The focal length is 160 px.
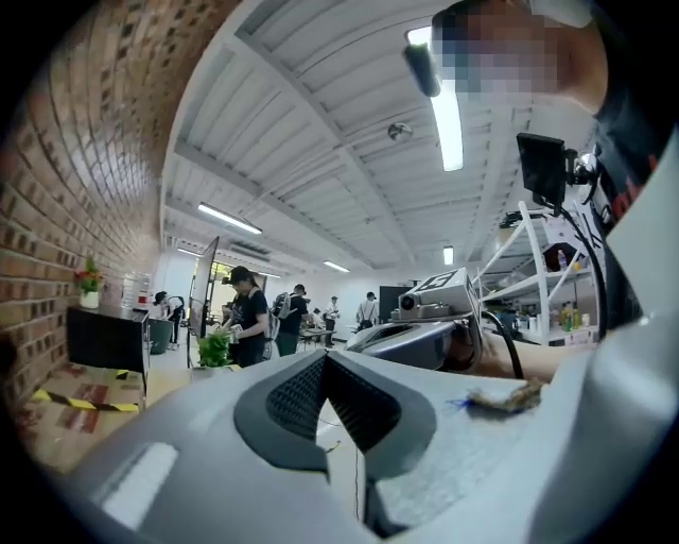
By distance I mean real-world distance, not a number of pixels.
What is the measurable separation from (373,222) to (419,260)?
2.178 meters

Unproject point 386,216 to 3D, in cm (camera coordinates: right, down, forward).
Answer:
(70.9, -88.0, 248.4)

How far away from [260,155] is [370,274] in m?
3.972

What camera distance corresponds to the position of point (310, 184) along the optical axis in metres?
2.155

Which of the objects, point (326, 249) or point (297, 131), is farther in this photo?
point (326, 249)

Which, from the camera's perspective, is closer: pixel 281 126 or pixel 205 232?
pixel 281 126

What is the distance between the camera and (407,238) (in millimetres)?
3598

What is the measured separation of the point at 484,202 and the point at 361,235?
249.6cm

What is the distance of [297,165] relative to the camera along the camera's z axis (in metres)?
1.832

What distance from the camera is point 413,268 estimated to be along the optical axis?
4.405 metres

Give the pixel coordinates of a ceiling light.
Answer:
[446, 117]

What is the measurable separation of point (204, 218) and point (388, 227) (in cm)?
398.4

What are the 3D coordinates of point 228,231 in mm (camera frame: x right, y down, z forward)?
(-2666, -923, 3250)

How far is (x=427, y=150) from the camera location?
1435 mm

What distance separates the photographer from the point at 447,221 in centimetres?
274.8

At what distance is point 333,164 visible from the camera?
5.830 ft

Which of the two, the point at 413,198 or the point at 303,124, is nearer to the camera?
the point at 303,124

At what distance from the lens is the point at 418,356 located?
0.119 metres
